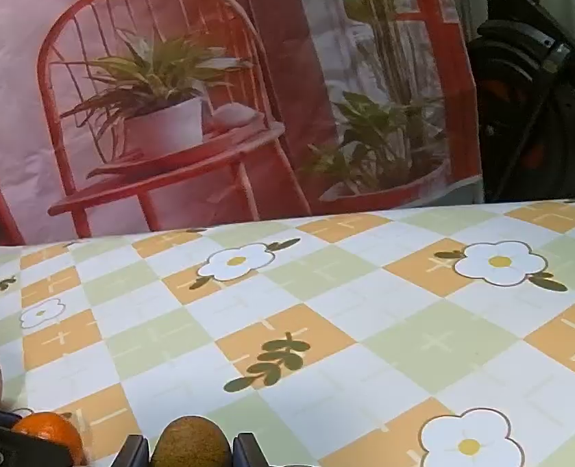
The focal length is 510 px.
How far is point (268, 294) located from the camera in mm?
308

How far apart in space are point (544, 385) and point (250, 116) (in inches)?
32.92

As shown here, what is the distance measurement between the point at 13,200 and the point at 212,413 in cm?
74.6

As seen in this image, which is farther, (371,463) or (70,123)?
(70,123)

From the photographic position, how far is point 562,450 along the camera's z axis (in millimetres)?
153

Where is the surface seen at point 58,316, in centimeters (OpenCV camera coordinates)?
(-16.8, 5.8, 34.7)

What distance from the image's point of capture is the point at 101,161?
85.9cm

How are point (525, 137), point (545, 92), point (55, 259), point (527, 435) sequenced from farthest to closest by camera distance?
1. point (525, 137)
2. point (545, 92)
3. point (55, 259)
4. point (527, 435)

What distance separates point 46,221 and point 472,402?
0.83m

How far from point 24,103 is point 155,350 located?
0.68 meters

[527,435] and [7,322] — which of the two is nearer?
[527,435]

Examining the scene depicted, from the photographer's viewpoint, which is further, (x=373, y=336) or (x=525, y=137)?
(x=525, y=137)

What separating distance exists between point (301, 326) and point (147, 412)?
91mm

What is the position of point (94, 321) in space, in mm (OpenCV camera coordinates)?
(-130, 58, 325)

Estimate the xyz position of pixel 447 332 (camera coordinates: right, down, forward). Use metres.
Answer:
(0.078, 0.044, 0.235)

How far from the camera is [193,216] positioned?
37.64 inches

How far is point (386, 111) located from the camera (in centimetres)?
107.3

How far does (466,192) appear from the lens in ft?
4.00

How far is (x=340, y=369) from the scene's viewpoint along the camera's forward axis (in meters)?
0.23

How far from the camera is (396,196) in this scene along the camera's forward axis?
113.7 centimetres

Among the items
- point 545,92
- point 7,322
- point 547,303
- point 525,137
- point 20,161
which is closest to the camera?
point 547,303

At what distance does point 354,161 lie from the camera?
107.2 centimetres

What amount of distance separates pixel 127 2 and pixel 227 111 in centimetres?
27.4
